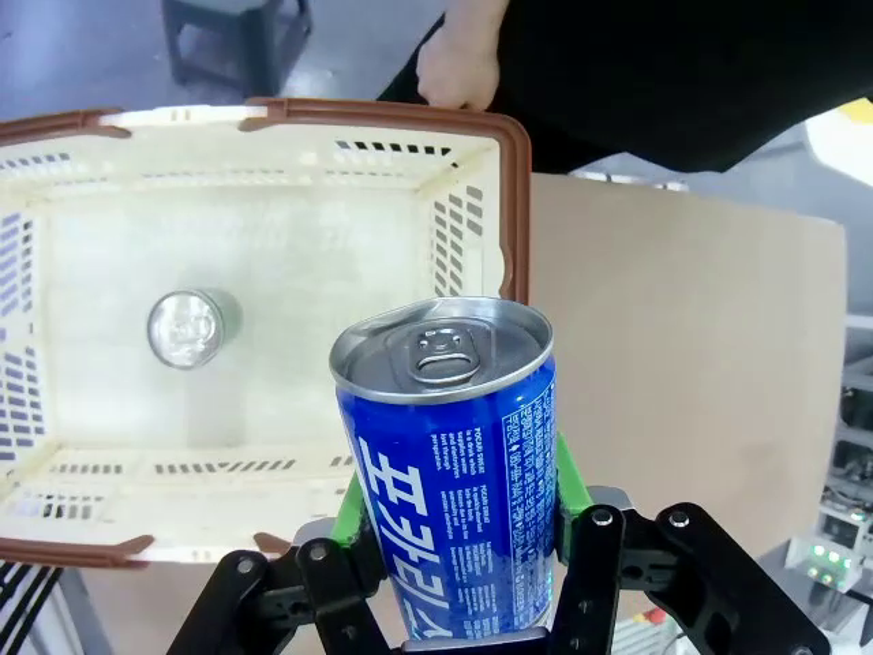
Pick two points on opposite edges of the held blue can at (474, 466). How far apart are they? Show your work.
True span ≈ 4.5 cm
Opposite edges: (358, 474), (556, 461)
Span in pixels = sqrt((556 - 358)^2 + (474 - 461)^2) = 198 px
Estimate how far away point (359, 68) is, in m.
1.24
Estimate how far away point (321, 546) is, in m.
0.10
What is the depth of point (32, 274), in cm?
33.5
